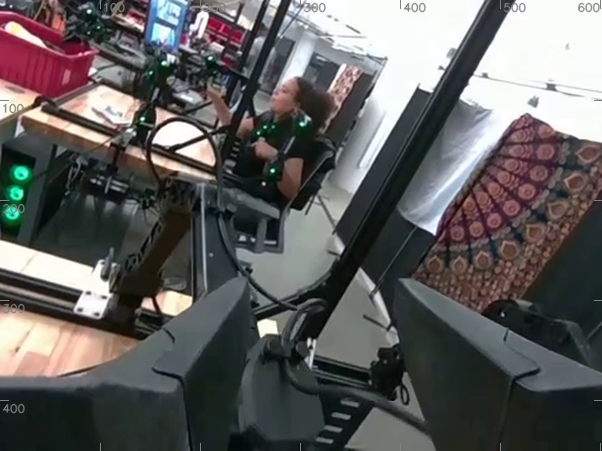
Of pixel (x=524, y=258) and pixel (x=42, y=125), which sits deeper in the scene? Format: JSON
{"value": "pixel (x=524, y=258)"}

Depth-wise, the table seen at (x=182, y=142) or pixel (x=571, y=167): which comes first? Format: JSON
{"value": "table seen at (x=182, y=142)"}

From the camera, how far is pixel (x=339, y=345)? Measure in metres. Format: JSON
{"value_m": 2.81}

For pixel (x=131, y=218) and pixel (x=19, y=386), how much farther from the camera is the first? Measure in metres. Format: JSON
{"value_m": 2.72}

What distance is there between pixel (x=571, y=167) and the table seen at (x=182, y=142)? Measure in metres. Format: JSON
{"value_m": 2.29}

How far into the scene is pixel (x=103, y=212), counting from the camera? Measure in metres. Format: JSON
{"value_m": 2.66}

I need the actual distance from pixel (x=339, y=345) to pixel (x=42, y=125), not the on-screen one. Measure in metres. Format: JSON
{"value_m": 2.17}

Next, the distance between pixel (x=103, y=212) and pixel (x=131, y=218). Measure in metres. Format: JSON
{"value_m": 0.18}

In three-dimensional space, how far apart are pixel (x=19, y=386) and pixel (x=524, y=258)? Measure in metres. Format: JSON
{"value_m": 2.94}

